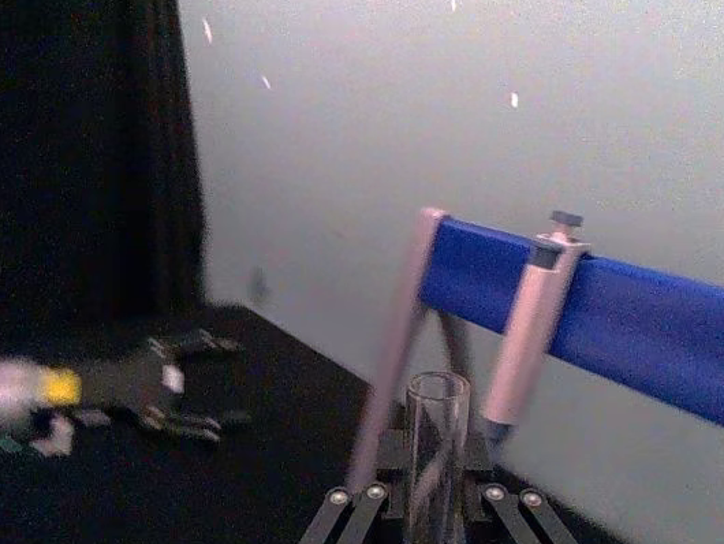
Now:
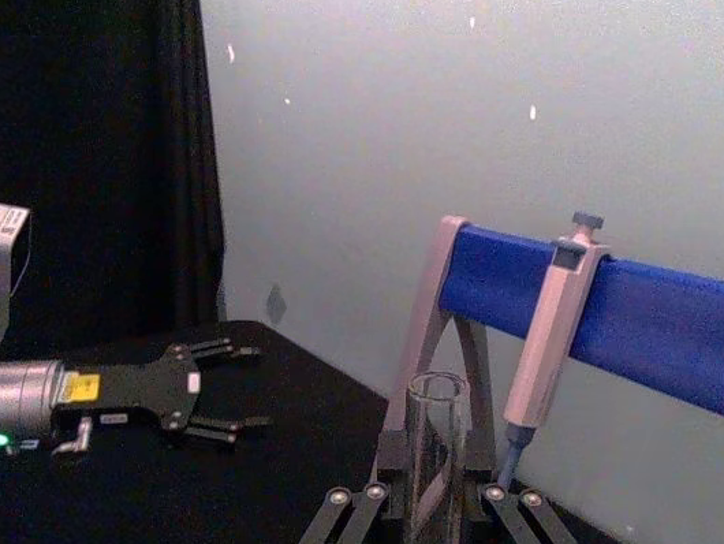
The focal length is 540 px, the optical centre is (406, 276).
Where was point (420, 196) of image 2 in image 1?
[401, 184]
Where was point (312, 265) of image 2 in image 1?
[293, 252]
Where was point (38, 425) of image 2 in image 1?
[17, 428]
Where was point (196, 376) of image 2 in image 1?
[176, 371]
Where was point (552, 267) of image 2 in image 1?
[531, 266]
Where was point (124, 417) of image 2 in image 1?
[107, 419]
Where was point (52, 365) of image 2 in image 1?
[25, 363]
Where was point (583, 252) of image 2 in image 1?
[562, 251]
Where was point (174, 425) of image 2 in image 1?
[155, 424]
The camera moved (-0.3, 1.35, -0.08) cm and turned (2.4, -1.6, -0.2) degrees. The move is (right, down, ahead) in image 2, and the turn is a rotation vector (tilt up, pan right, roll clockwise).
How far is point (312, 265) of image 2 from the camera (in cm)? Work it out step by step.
Same point in image 1: (293, 252)
Lens distortion: small
Without the rotation = (293, 252) rotated by (-2.4, 1.6, 0.2) degrees = (309, 274)
Parallax in y = 274 - 265 = 9 px, too small to triangulate
Estimated depth ≈ 80.6 cm
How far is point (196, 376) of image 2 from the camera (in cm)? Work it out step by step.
Same point in image 1: (176, 371)
Lens distortion: small
Without the rotation = (176, 371) rotated by (-2.4, 1.6, 0.2) degrees = (191, 393)
Parallax in y = 393 - 376 = 17 px
Pixels from centre = 393 - 276 = 117 px
Depth = (focal length · move down - pixels from centre · move ahead) / parallax = (540 · 1.35 - 117 · (-0.08)) / 17 = (729 - (-9.36)) / 17 = 738.36 / 17 = 43.4 cm
